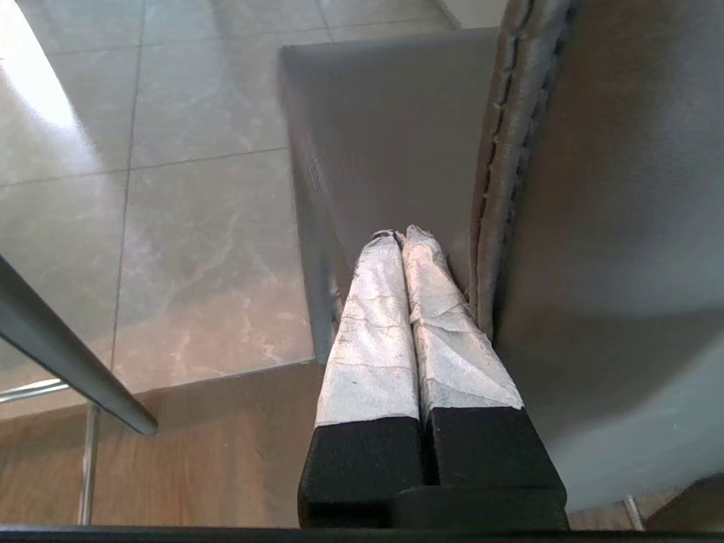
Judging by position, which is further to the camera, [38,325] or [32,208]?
[32,208]

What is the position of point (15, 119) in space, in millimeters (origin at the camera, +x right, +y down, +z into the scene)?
(-769, -337, 1078)

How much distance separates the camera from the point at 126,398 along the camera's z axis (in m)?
0.640

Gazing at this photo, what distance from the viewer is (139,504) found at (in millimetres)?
670

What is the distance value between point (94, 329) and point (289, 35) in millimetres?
935

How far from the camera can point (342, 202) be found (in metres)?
0.253

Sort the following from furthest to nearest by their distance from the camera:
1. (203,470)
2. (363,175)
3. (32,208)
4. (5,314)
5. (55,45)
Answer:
(55,45) → (32,208) → (203,470) → (5,314) → (363,175)

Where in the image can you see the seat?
(391, 127)

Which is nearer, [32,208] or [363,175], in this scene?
[363,175]

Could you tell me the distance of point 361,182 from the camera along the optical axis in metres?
0.261

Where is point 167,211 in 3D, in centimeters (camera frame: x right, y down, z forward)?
(-38.3, -11.7, 96.0)

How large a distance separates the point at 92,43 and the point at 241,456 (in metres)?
1.135

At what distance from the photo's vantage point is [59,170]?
1003 mm

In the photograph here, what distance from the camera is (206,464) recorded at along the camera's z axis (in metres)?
0.705

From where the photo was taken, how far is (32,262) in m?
0.879

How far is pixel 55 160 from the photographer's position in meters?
1.018

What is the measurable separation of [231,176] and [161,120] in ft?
0.798

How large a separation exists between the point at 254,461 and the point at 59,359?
31.4 cm
